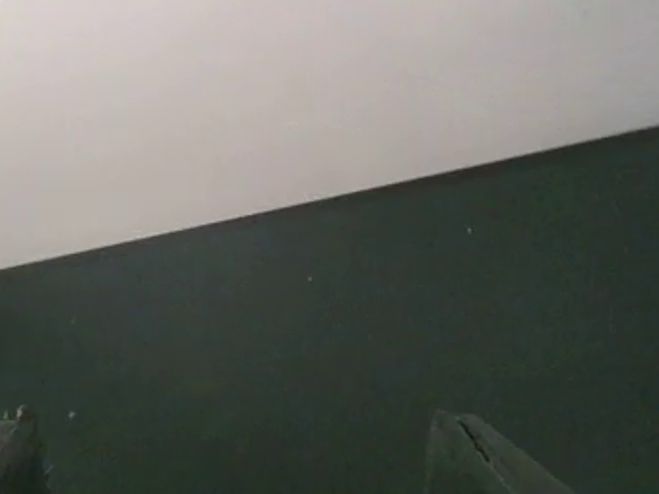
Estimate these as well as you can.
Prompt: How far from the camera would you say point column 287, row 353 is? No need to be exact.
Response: 62 centimetres

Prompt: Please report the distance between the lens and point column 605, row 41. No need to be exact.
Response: 60 centimetres

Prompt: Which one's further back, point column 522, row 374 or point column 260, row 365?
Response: Point column 260, row 365

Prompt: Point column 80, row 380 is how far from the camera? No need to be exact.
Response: 70 centimetres

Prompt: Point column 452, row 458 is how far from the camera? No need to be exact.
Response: 9 centimetres

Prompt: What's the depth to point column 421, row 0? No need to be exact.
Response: 57 centimetres

